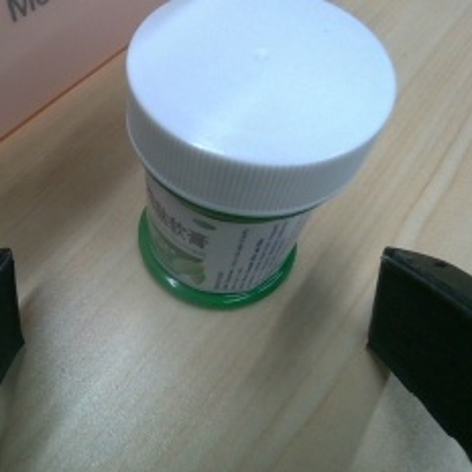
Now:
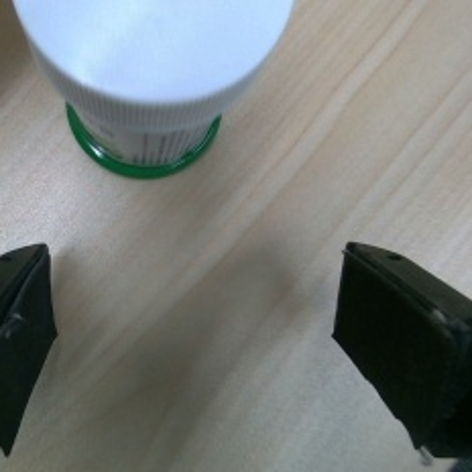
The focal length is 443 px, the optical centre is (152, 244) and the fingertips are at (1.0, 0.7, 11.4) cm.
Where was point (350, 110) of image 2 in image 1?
[427, 237]
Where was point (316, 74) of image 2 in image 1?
[381, 206]
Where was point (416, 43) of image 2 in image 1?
[471, 176]
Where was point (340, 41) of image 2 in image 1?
[397, 178]
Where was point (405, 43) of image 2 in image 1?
[461, 176]
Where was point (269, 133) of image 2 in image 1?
[348, 261]
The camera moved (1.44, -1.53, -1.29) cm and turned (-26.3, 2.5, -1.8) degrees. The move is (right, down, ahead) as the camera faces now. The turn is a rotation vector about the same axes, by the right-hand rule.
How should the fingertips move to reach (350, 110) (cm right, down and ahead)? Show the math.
Same point in image 1: (427, 237)
Lens distortion: small
With the camera's turn undone = (427, 237) rotated by (26.3, -2.5, 1.8) degrees = (434, 30)
Parallax in x = 434 - 350 = 84 px
Pixels from centre = 434 - 152 = 282 px
Depth = (focal length · move right - pixels from centre · move ahead) / parallax = (443 · 1.44 - 282 · (-1.29)) / 84 = (637.92 - (-363.78)) / 84 = 1001.7 / 84 = 11.9 cm
Right of the camera = (x - centre x) · depth / focal length = (350 - 152) · 11.9 / 443 = 5.3 cm
Down from the camera = (y - centre y) · depth / focal length = (110 - 244) · 11.9 / 443 = -3.6 cm
From the fingertips = (right, down, depth) - fingertips = (5.3, -3.6, 11.9) - (1.0, 0.7, 11.4) = (4.3, -4.3, 0.5) cm
Between the fingers? no
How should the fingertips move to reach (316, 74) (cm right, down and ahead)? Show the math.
Same point in image 1: (381, 206)
Lens distortion: small
With the camera's turn undone = (381, 206) rotated by (26.3, -2.5, 1.8) degrees = (395, -12)
Parallax in y = -12 - 74 = -86 px
Pixels from centre = -12 - 244 = -256 px
Depth = (focal length · move down - pixels from centre · move ahead) / parallax = (443 · (-1.53) - (-256) · (-1.29)) / (-86) = (-677.79 - 330.24) / (-86) = -1008.03 / (-86) = 11.7 cm
Right of the camera = (x - centre x) · depth / focal length = (316 - 152) · 11.7 / 443 = 4.3 cm
Down from the camera = (y - centre y) · depth / focal length = (74 - 244) · 11.7 / 443 = -4.5 cm
From the fingertips = (right, down, depth) - fingertips = (4.3, -4.5, 11.7) - (1.0, 0.7, 11.4) = (3.3, -5.2, 0.3) cm
Between the fingers? no
